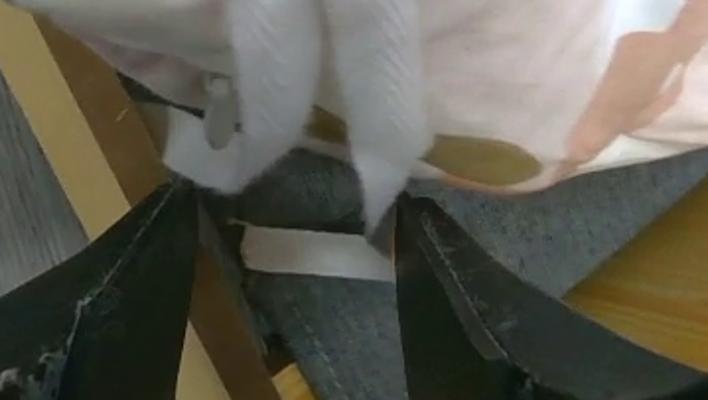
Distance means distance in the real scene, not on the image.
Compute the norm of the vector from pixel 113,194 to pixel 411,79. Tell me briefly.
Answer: 8.9 cm or so.
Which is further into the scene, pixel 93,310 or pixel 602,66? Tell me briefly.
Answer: I think pixel 602,66.
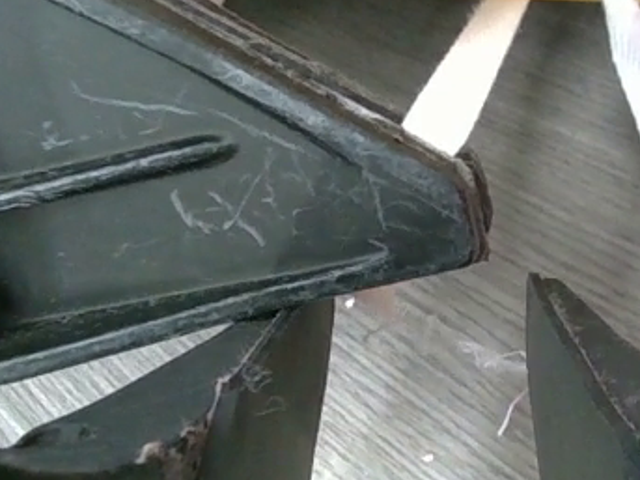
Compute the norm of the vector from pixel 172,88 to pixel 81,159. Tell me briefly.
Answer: 1.7 cm or so.
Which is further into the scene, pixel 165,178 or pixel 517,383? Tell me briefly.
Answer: I think pixel 517,383.
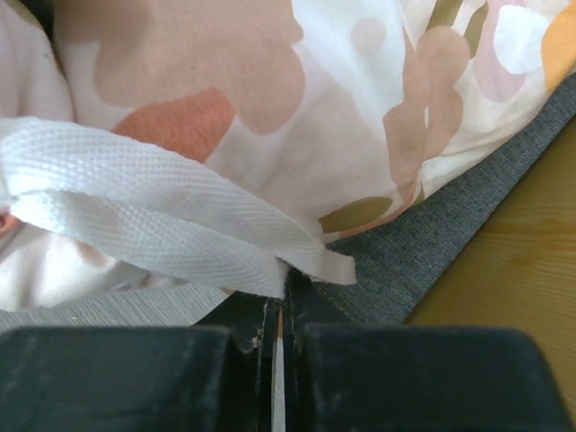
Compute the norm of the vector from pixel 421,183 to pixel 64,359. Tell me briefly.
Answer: 14.3 cm or so.
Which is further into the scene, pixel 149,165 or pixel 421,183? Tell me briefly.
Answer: I think pixel 421,183.
